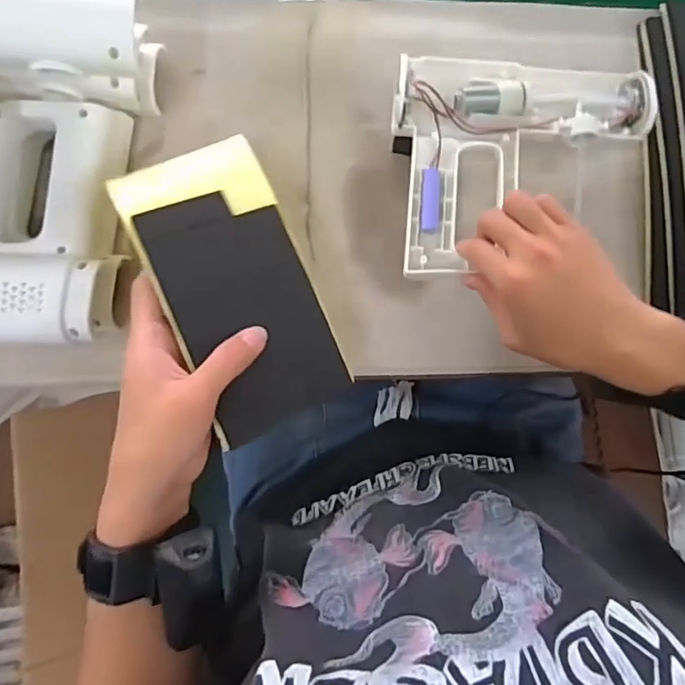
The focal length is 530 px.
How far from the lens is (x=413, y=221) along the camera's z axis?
39.5 centimetres

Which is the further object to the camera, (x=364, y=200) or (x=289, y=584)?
(x=364, y=200)

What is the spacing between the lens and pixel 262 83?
1.500ft

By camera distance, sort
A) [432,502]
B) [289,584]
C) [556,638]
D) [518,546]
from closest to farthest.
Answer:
1. [556,638]
2. [518,546]
3. [289,584]
4. [432,502]

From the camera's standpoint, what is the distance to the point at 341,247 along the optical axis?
456 millimetres

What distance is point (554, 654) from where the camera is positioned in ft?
0.890

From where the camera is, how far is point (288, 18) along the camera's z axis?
449 mm

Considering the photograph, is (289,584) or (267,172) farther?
(267,172)

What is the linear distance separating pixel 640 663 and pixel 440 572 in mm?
130

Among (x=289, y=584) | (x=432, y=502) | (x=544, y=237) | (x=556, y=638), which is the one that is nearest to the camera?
(x=556, y=638)

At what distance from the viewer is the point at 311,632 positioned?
34.0cm

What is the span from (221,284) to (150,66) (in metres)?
0.189

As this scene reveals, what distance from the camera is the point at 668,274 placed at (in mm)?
437

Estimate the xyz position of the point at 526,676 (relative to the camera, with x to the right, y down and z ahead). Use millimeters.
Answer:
(87, 152, 265)

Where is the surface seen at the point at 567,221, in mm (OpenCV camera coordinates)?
(149, -81, 330)

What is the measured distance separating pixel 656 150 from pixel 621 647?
384mm

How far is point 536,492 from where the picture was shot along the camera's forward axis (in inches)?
17.07

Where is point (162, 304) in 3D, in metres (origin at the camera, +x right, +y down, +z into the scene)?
(-0.112, -0.027, 0.352)

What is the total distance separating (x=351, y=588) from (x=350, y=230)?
0.877ft

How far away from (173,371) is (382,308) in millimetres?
183

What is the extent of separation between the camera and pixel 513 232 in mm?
329

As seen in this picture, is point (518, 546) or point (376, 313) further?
point (376, 313)

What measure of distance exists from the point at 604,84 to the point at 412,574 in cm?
40.8
